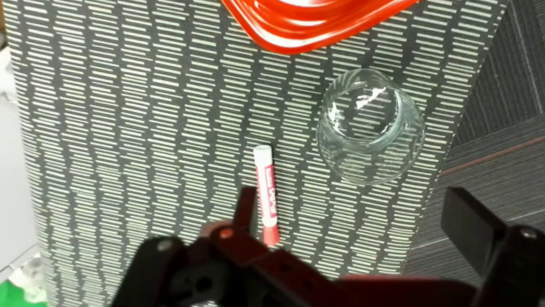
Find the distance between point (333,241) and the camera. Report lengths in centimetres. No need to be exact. About 39 cm.
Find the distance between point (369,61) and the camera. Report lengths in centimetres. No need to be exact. About 32 cm.
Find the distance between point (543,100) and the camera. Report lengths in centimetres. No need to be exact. About 83 cm.
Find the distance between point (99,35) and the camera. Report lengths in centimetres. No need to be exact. About 35 cm.
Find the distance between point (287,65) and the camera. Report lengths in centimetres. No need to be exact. About 33 cm.
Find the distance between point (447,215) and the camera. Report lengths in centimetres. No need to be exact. About 15 cm.
